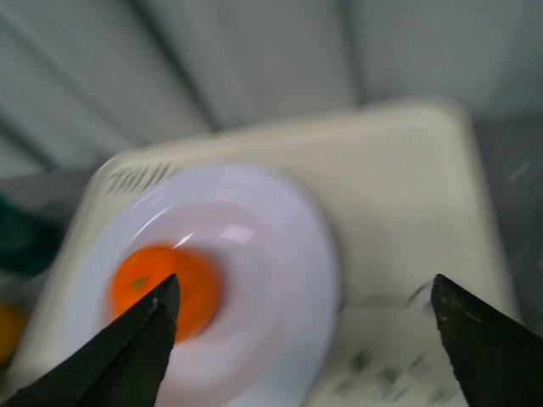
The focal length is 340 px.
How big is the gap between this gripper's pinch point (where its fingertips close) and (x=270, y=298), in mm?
163

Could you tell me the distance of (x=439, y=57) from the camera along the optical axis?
9.57 inches

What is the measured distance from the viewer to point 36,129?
0.343 metres

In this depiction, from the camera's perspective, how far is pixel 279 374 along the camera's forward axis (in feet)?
0.733

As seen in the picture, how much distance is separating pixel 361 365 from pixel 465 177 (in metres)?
0.161

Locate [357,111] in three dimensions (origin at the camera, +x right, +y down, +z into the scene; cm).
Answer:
(7.3, -8.2, 28.7)

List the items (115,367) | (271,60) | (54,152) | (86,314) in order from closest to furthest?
(115,367) → (271,60) → (86,314) → (54,152)

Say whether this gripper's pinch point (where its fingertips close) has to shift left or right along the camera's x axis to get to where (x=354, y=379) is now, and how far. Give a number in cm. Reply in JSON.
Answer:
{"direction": "right", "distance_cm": 4.5}

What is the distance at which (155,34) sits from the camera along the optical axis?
249mm

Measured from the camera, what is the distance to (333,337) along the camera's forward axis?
0.763 ft

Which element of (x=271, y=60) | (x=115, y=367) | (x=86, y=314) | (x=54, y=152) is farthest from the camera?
(x=54, y=152)

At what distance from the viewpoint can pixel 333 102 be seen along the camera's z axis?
0.281 m

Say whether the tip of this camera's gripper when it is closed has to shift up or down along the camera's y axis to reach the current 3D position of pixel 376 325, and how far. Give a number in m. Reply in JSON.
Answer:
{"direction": "down", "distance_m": 0.058}

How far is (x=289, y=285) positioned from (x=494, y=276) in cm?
13.7

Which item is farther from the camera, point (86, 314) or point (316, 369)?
point (86, 314)

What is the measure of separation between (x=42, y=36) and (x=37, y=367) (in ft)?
0.835

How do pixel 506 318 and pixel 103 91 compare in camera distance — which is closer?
pixel 506 318

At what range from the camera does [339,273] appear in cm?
25.8

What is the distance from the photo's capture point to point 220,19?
232 mm

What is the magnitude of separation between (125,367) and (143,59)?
10.17 inches

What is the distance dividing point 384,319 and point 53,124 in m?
0.350

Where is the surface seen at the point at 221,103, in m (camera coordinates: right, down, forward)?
(-0.044, -0.092, 0.297)

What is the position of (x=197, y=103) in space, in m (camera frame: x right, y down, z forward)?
(-0.066, -0.093, 0.299)

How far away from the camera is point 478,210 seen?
0.788ft

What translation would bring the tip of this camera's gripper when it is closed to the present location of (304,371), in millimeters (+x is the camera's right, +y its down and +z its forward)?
(13, 86, 121)

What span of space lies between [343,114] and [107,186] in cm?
25.7

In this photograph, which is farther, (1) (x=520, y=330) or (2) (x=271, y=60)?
(2) (x=271, y=60)
